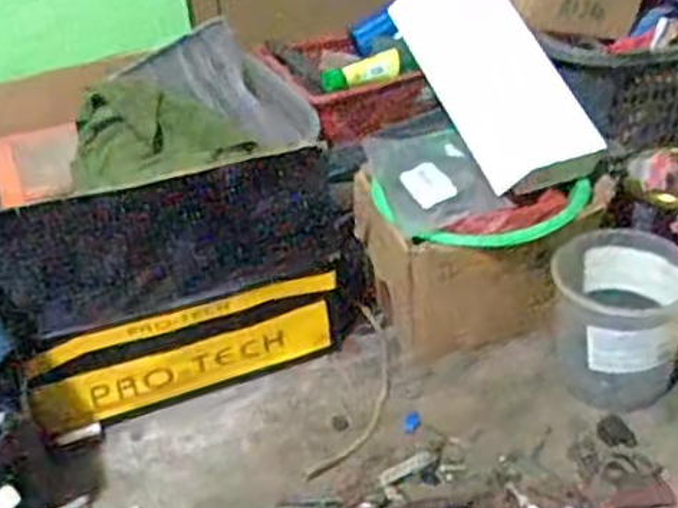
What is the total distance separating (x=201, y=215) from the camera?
44.10 inches

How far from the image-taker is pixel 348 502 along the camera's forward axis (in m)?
0.980

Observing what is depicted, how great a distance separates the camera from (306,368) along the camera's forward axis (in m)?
1.169

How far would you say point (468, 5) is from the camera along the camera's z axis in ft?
3.906

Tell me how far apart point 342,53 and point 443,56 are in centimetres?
29.5

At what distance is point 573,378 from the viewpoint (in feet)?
3.544

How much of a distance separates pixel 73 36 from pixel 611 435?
0.876 meters

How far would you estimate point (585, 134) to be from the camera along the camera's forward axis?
1.082m

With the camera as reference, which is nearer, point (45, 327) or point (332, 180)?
point (45, 327)

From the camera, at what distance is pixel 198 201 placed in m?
1.119

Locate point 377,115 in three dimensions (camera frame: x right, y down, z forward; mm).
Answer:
(53, -192, 1202)

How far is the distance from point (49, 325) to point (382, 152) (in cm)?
48.3

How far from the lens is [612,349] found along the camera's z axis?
1.018 metres

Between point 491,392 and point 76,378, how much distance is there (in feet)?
1.694

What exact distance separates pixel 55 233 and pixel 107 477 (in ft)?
0.990

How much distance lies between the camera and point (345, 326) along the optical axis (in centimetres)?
119.8

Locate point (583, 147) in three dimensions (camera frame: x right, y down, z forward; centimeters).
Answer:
(30.4, -13.3, 107.3)

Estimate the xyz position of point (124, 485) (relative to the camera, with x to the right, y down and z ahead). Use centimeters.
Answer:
(-25.7, 27.7, 106.0)

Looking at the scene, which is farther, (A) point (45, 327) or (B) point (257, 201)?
(B) point (257, 201)

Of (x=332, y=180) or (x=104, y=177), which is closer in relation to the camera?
(x=104, y=177)

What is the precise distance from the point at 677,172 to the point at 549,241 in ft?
0.935
